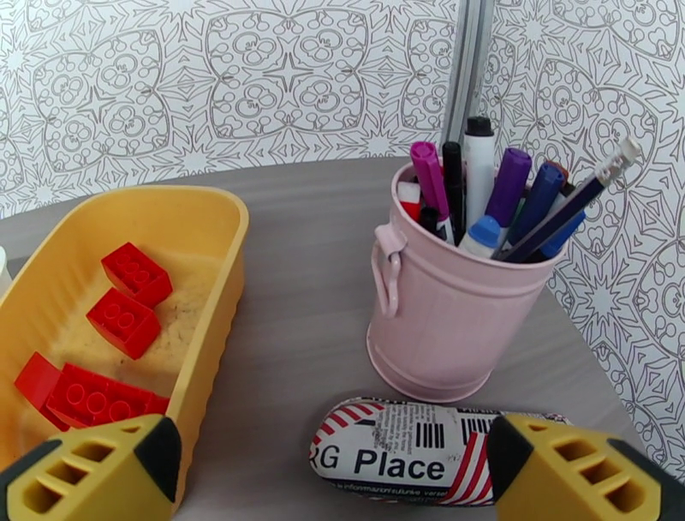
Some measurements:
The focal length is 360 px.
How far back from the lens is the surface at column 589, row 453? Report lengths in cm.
5.9

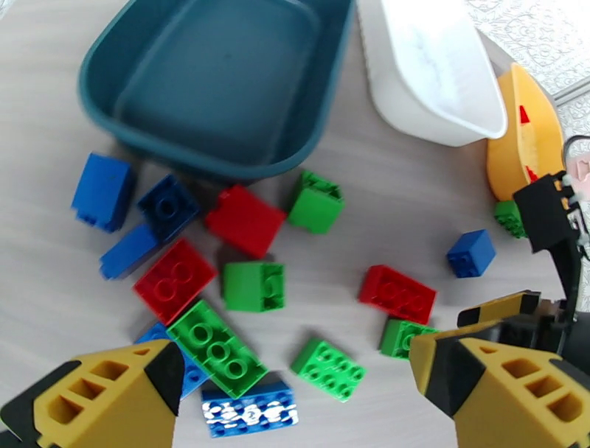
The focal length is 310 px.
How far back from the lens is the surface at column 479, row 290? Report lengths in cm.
30.6

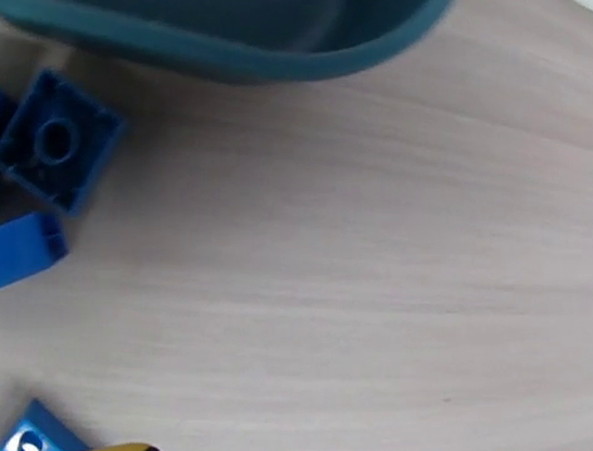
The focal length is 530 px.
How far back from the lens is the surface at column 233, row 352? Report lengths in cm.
17.6

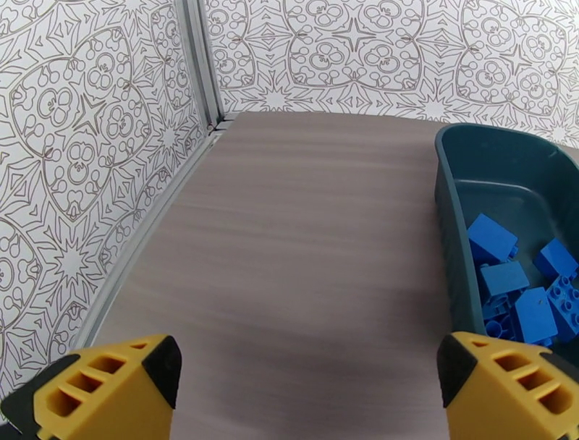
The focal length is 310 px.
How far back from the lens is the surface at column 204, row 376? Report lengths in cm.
17.0

